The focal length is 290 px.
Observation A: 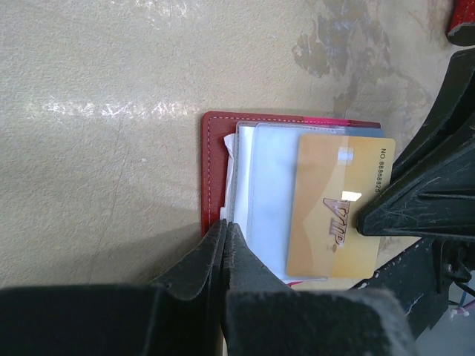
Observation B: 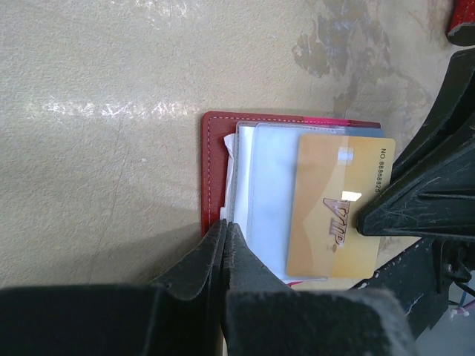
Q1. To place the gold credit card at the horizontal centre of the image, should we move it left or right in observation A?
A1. left

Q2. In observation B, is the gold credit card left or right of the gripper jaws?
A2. right

